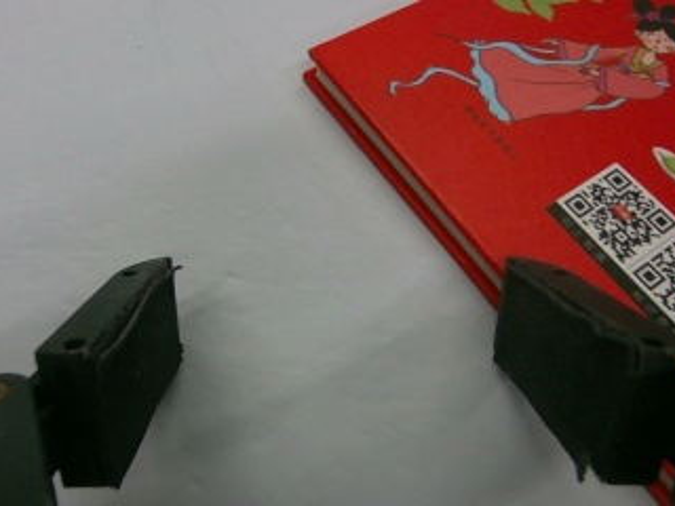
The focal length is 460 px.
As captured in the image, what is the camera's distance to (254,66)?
13.7 cm

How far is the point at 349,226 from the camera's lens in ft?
0.38

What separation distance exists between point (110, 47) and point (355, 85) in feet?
0.27

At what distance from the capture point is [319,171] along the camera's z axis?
123 mm

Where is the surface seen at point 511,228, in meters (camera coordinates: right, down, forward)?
(0.036, -0.005, 0.097)

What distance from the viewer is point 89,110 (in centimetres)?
12.5

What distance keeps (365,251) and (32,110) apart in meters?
0.10

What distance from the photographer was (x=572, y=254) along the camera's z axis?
0.10m

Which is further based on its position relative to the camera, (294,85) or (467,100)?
(294,85)

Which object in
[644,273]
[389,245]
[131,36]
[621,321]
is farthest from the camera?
[131,36]

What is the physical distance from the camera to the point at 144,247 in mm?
109

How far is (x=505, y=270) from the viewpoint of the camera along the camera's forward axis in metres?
0.09

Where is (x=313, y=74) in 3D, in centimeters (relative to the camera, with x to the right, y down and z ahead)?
(-0.7, -5.2, 13.4)

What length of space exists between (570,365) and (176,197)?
0.309 ft

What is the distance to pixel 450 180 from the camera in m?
0.10

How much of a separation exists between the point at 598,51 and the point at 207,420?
0.13 meters

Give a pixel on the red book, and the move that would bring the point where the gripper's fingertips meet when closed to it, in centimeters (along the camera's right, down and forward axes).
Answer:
(572, 127), offset (5.2, -3.6, -0.6)

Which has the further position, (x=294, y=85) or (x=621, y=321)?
(x=294, y=85)
